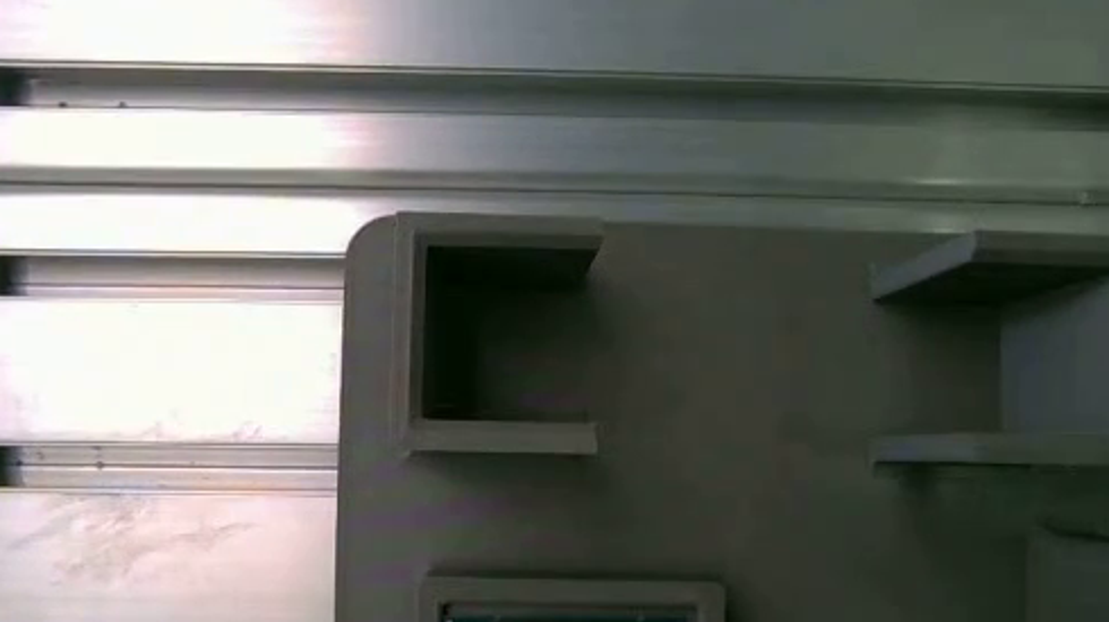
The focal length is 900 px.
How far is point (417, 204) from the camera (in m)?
0.19
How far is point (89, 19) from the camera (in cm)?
18.8
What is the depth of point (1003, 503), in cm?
18.3
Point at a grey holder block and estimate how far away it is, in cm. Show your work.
Pixel: (1078, 306)
Edges: (1019, 236), (1019, 464)
Size in pixels = 464 - 236 = 228 px
Physical size ≈ 3.8 cm
Distance from the camera = focal length · physical size / size in pixels = 900 · 3.8 / 228 = 15.0 cm
